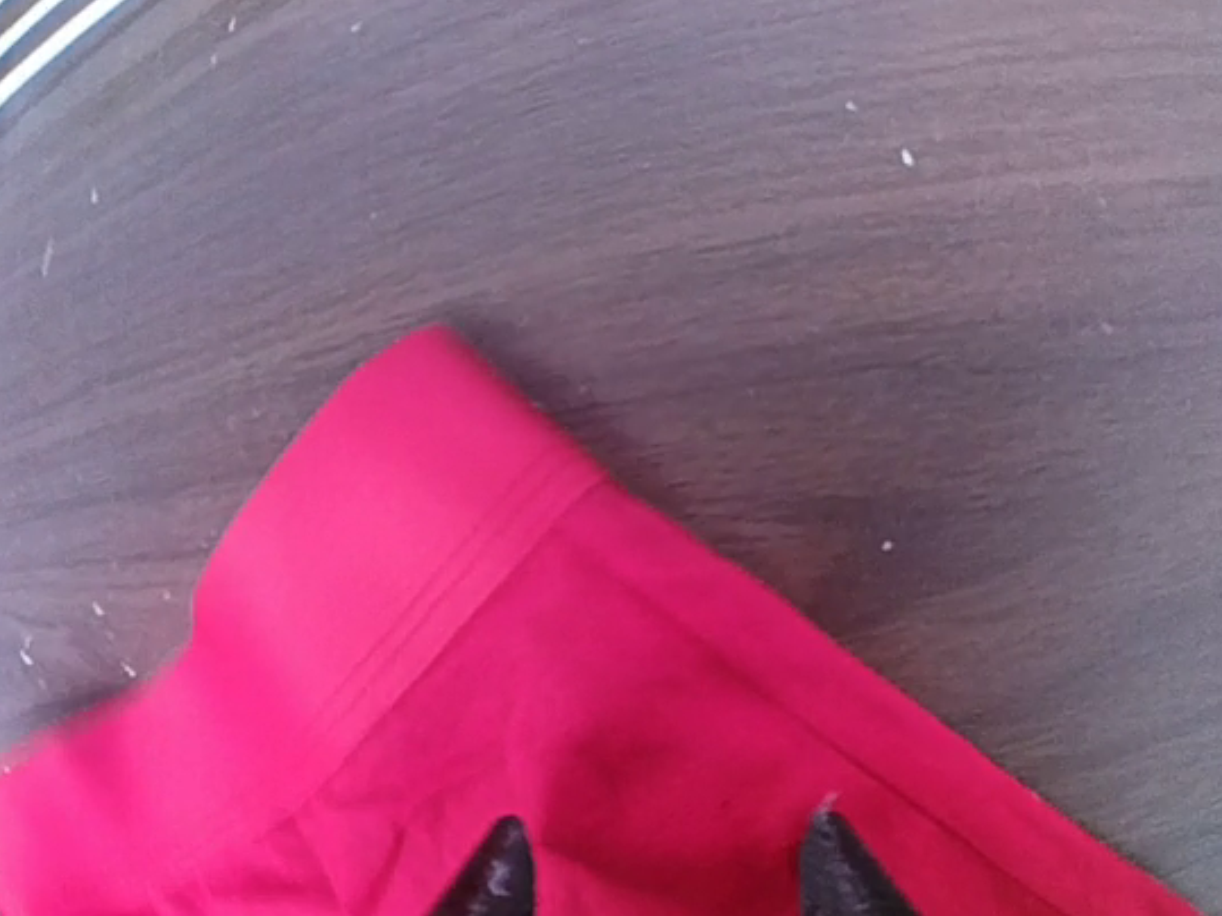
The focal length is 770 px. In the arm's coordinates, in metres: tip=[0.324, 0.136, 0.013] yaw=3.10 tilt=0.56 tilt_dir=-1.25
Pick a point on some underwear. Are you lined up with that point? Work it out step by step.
Underwear: at (452, 635)
Going straight down, the gripper lands at: (670, 851)
Gap right in the picture ≈ -0.030 m
Gap up in the picture ≈ 0.029 m
Picture right, in the arm's axes = (cos(yaw), sin(yaw)) = (cos(3.10), sin(3.10)) = (-0.999, 0.042)
Picture up, in the arm's axes = (-sin(yaw), cos(yaw)) = (-0.042, -0.999)
Move = gap right * picture right + gap up * picture up = -0.030 * (-0.999, 0.042) + 0.029 * (-0.042, -0.999) = (0.029, -0.030) m
New position = tip + move = (0.324, 0.136) + (0.029, -0.030) = (0.353, 0.106) m
Length of the move = sqrt(0.029^2 + (-0.030)^2) = 0.042 m
Lined up (within 0.02 m)? 0.042 >= 0.02, so no
